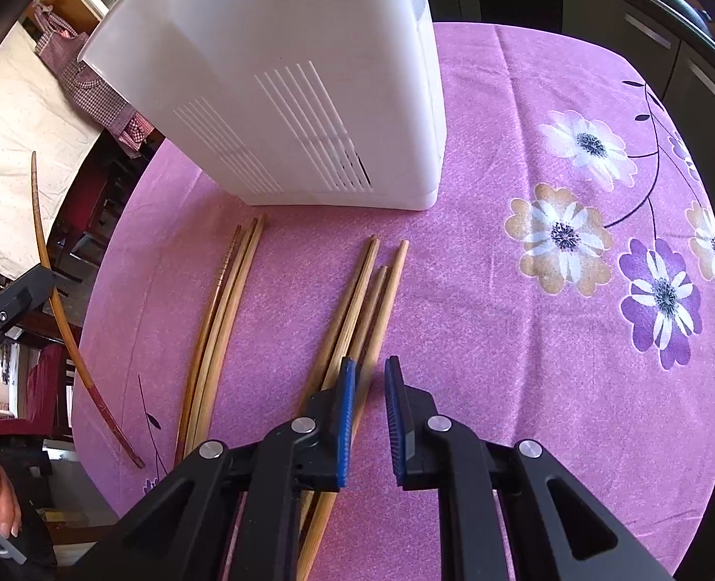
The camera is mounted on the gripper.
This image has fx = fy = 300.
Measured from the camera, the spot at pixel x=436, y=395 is 0.12 metres away.
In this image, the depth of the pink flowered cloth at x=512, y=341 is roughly 0.12 metres.
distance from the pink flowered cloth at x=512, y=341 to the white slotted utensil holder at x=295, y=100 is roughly 0.13 metres
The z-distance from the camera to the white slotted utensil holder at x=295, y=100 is 0.09 metres.
